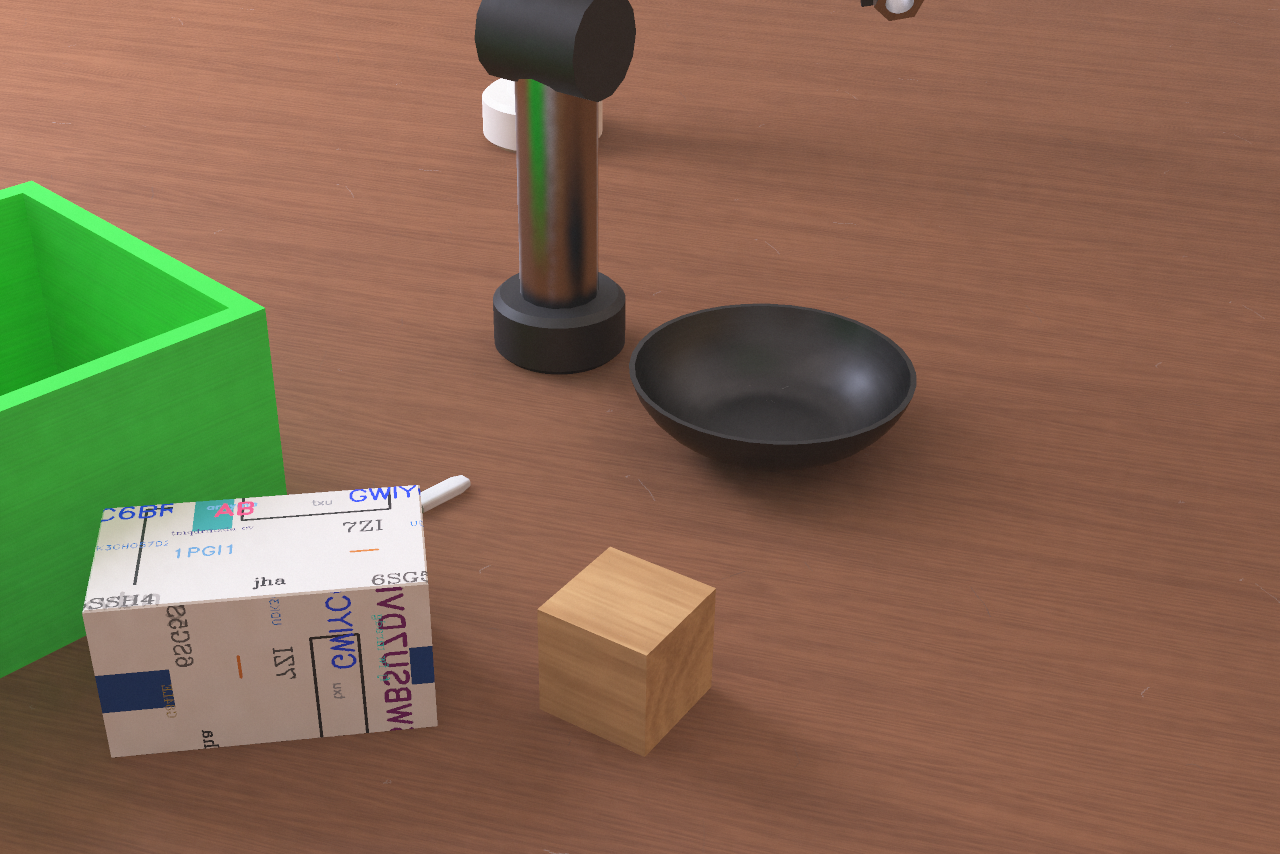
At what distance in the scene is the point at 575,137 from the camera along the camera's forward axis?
2.833 ft

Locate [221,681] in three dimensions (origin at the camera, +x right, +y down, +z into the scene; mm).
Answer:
(-162, 99, 642)

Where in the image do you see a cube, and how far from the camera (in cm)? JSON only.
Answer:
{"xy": [626, 649], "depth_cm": 63.6}

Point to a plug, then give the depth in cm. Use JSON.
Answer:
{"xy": [443, 492], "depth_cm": 80.7}

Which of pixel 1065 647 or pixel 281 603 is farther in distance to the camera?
pixel 1065 647

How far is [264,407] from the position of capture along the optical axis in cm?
74.5

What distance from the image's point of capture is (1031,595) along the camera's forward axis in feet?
2.468

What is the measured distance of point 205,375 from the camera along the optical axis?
71.4cm

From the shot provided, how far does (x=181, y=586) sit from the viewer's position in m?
0.629

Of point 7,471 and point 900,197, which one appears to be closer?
point 7,471

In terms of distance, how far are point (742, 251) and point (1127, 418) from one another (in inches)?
11.13

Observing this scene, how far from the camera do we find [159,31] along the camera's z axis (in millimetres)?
1423

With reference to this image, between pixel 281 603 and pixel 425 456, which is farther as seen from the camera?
pixel 425 456

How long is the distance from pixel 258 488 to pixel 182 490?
42 millimetres

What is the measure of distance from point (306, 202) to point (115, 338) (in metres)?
0.322

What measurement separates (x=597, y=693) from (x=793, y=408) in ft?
0.898

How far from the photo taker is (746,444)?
31.12 inches

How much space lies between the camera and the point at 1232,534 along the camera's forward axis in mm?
796

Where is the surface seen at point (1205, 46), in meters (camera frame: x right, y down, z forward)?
(0.488, -0.328, 1.426)
